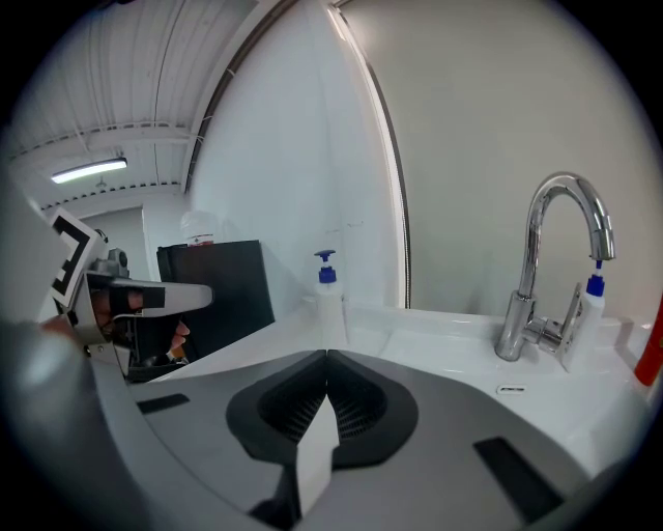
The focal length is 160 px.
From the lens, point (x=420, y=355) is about 22 cm away.
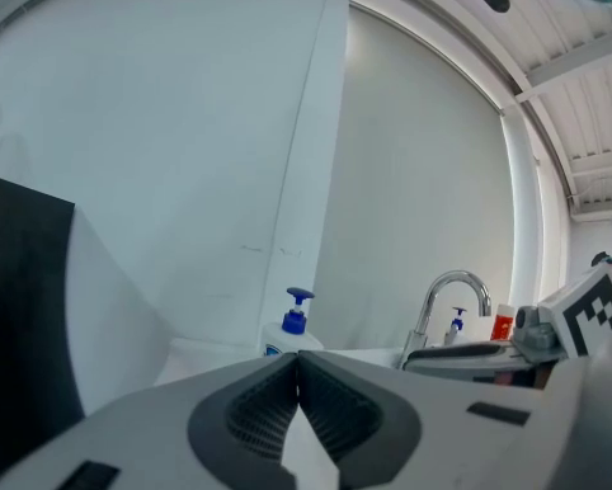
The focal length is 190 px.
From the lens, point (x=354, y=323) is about 57 cm away.
